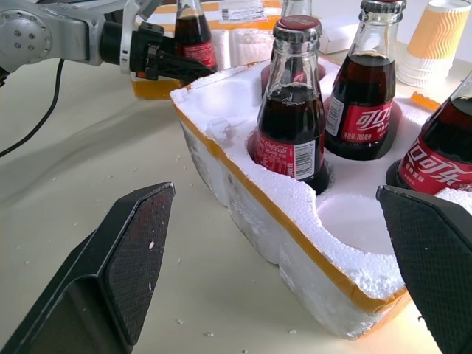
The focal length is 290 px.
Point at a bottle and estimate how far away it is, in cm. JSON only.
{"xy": [358, 118], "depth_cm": 22.9}
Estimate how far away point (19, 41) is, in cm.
29.6
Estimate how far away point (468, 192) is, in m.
0.18
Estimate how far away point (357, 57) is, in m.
0.21
